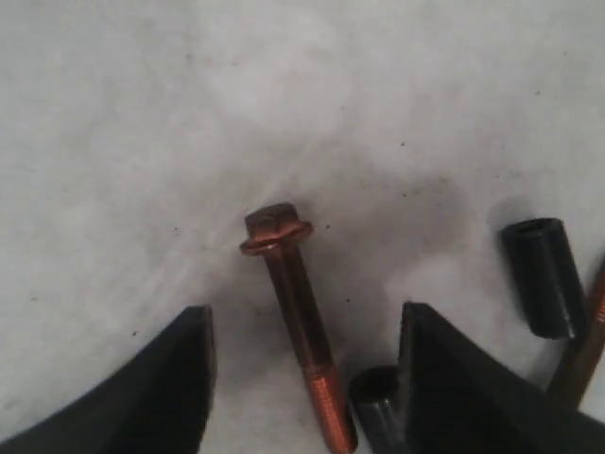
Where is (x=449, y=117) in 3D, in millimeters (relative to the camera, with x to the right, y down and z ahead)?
(54, -32, 163)

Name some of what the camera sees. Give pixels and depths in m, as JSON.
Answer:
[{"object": "copper bolt", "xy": [294, 332], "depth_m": 0.137}, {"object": "black sleeve", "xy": [374, 402], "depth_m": 0.140}]

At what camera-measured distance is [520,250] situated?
0.513ft

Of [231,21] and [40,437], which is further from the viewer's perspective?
[231,21]

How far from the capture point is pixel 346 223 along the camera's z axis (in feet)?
0.502

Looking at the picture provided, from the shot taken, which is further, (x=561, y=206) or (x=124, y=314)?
(x=561, y=206)

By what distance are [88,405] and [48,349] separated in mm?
69

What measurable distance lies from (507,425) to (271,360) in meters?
0.090

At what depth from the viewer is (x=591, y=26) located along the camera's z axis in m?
0.177

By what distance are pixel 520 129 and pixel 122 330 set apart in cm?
15.1

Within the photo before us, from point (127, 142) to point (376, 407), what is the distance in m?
0.108

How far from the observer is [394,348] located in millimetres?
157

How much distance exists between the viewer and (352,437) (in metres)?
0.143

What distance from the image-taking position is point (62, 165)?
133 millimetres

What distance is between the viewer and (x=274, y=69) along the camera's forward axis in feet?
0.485

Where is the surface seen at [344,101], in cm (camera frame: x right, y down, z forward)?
(1.6, -3.6, 15.3)

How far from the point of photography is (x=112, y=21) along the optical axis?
0.136 m
